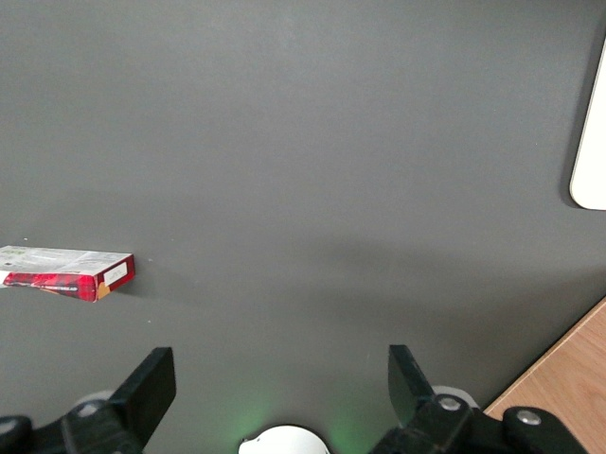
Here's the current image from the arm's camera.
**Is point <409, 291> nearer to the camera than point <16, 410>, or the other way round?**
point <409, 291>

**In this picture, how far from the camera is point <197, 389>?**
66 cm

**At what distance from the camera does point <525, 315> appear?**
57 cm

**What depth would a depth sensor at the camera report for point <186, 210>?**
57 cm

**what is distance of point <250, 317> to the camera**
61 cm

